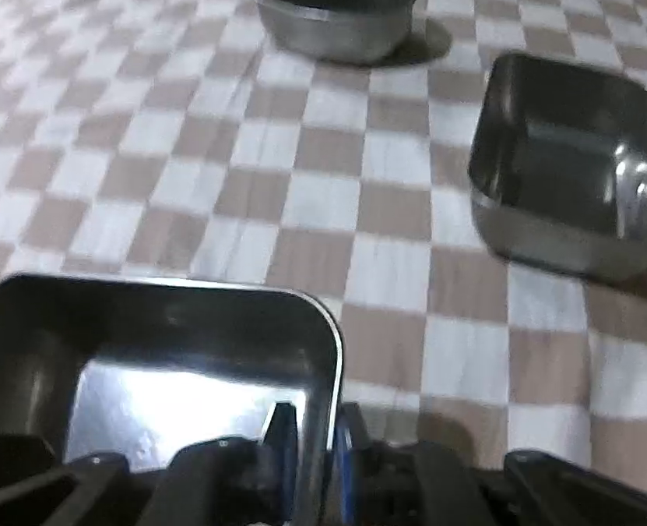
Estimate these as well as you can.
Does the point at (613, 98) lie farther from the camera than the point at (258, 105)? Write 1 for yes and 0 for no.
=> 0
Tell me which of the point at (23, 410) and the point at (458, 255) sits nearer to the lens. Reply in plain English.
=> Of the point at (23, 410) and the point at (458, 255), the lower depth value goes to the point at (23, 410).
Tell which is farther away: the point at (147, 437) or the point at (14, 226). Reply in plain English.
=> Of the pair the point at (147, 437) and the point at (14, 226), the one farther out is the point at (14, 226).
